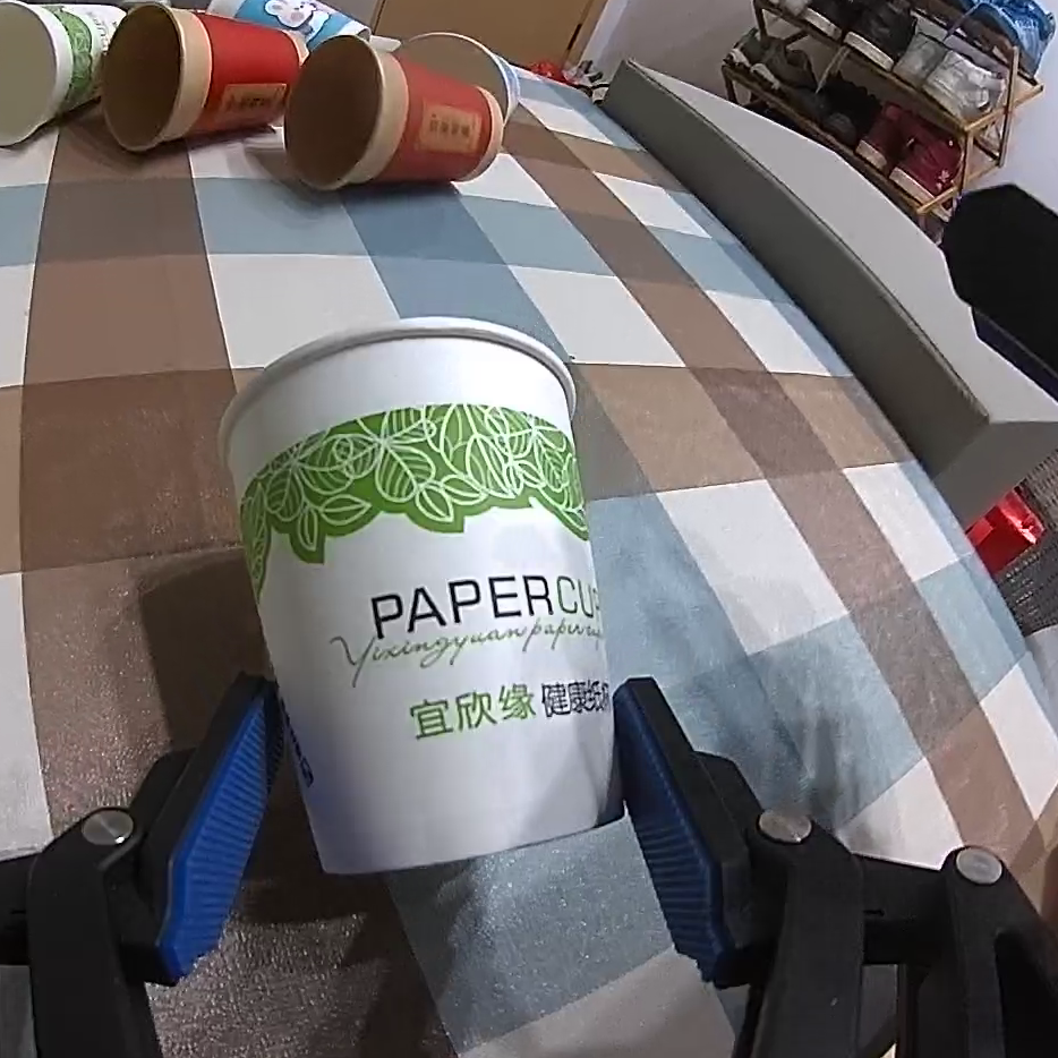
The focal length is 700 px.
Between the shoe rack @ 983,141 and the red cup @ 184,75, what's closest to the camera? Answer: the red cup
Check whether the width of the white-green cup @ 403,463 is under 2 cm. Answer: no
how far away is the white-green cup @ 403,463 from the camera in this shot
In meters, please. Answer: 0.103 m
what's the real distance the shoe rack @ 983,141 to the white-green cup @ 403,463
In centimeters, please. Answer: 147.5 cm
